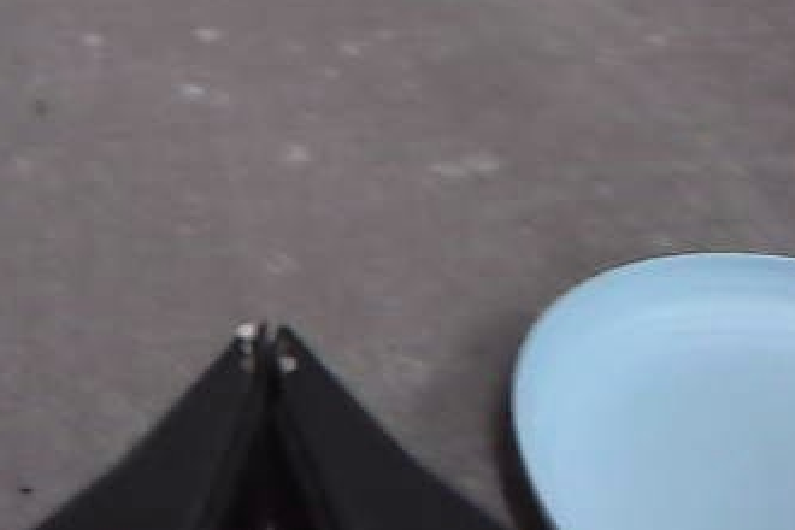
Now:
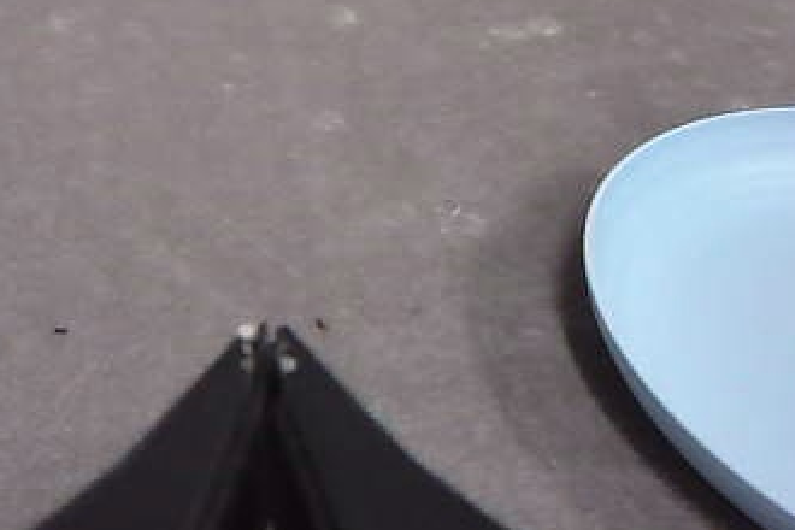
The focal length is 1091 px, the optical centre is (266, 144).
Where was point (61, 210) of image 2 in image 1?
[26, 363]
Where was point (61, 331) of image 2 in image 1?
[26, 490]
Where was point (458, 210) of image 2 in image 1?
[401, 355]
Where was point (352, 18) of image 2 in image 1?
[303, 155]
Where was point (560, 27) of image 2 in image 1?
[496, 163]
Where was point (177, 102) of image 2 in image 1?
[136, 247]
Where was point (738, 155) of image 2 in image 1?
[656, 300]
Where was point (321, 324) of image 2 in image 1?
hidden
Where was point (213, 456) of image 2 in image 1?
on the gripper
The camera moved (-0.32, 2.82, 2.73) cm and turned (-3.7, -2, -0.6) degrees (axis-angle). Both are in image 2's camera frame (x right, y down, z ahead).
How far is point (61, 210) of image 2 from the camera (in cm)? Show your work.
Match in image 1: (26, 363)
Lens distortion: small
With the camera's turn undone = (26, 363) rotated by (3.7, 2, 0.6) degrees = (66, 287)
Shift in y = 287 - 210 = 77 px
Pixels from centre = 287 - 144 = 143 px
Depth = (focal length × move down - pixels from centre × move ahead) / shift = (1091 × 2.82 - 143 × 2.73) / 77 = (3076.62 - 390.39) / 77 = 2686.23 / 77 = 34.9 cm
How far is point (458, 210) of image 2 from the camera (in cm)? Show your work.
Match in image 1: (401, 355)
Lens distortion: small
With the camera's turn undone = (401, 355) rotated by (3.7, 2, 0.6) degrees = (436, 285)
Shift in y = 285 - 210 = 75 px
Pixels from centre = 285 - 144 = 141 px
Depth = (focal length × move down - pixels from centre × move ahead) / shift = (1091 × 2.82 - 141 × 2.73) / 75 = (3076.62 - 384.93) / 75 = 2691.69 / 75 = 35.9 cm
